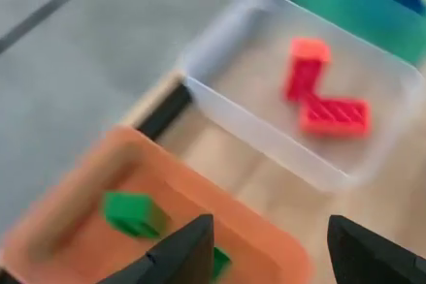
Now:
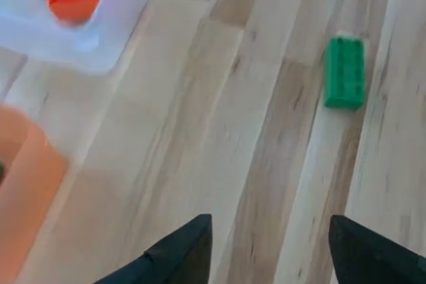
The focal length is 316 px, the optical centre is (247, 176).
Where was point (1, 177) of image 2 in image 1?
[222, 273]
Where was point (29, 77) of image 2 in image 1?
[261, 178]
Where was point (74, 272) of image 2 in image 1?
out of view
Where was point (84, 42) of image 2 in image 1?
[315, 158]
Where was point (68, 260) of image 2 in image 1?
out of view
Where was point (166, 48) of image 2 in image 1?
[388, 185]
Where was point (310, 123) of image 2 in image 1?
out of view
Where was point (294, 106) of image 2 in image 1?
out of view
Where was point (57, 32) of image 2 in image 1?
[293, 141]
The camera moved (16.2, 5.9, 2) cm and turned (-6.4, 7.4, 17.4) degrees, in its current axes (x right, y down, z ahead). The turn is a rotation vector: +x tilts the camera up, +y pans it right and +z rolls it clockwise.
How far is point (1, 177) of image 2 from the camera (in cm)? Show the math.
Same point in image 1: (222, 273)
Lens distortion: small
Without the rotation = (222, 273) rotated by (6.4, -7.4, -17.4) degrees = (207, 246)
Shift in x = 207 − 1 = 206 px
Pixels from centre = 207 − 247 = -40 px
Depth = (focal length × move right − pixels from centre × move ahead) / shift = (316 × 16.2 − (-40) × 2) / 206 = (5119.2 − (-80)) / 206 = 5199.2 / 206 = 25.2 cm
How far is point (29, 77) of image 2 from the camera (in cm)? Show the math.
Same point in image 1: (261, 178)
Lens distortion: small
Without the rotation = (261, 178) rotated by (6.4, -7.4, -17.4) degrees = (215, 145)
Shift in x = 215 − 29 = 186 px
Pixels from centre = 215 − 247 = -32 px
Depth = (focal length × move right − pixels from centre × move ahead) / shift = (316 × 16.2 − (-32) × 2) / 186 = (5119.2 − (-64)) / 186 = 5183.2 / 186 = 27.9 cm
